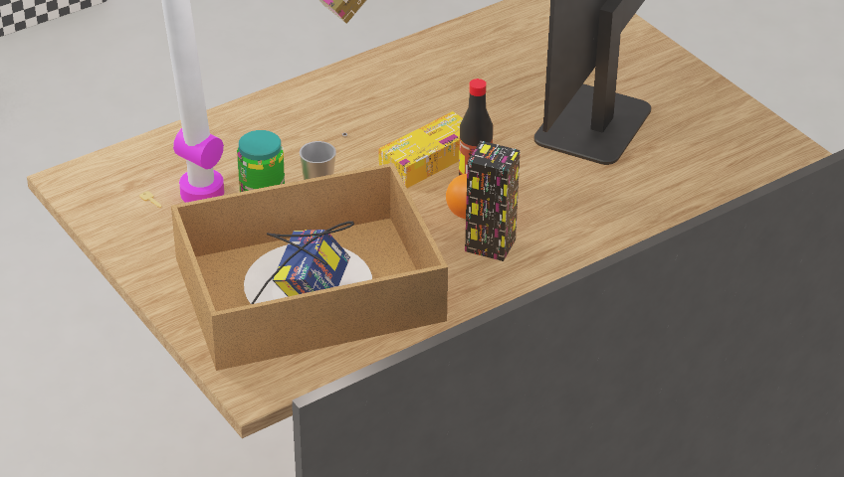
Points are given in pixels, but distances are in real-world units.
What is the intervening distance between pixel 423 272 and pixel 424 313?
0.297 ft

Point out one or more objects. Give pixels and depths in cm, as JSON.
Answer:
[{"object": "box", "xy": [309, 267], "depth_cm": 319.9}]

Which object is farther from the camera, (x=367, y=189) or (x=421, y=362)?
(x=367, y=189)

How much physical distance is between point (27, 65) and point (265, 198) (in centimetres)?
216.8

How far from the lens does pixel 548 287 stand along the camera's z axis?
301.0 centimetres

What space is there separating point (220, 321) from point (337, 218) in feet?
1.35

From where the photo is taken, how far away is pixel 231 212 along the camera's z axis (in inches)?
131.96

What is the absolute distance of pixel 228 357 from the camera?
10.363ft

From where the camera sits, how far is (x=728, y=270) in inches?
128.19

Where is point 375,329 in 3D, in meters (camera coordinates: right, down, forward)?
(-0.077, 0.152, 3.226)

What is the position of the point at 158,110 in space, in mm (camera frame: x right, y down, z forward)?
(-704, -342, 5161)

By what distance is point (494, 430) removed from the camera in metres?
3.11

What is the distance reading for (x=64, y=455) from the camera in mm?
4173

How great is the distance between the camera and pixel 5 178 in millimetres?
4928

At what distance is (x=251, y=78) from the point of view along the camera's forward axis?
17.333 ft

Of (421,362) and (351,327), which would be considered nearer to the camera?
(421,362)

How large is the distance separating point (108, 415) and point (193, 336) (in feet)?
3.62

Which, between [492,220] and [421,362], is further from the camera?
[492,220]
